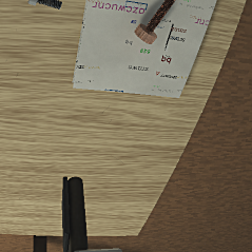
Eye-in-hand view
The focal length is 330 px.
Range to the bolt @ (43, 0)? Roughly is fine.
31 cm.
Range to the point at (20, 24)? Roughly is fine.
34 cm.
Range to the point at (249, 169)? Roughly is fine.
221 cm.
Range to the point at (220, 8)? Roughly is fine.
37 cm.
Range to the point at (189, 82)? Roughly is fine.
44 cm.
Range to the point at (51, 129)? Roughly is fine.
46 cm.
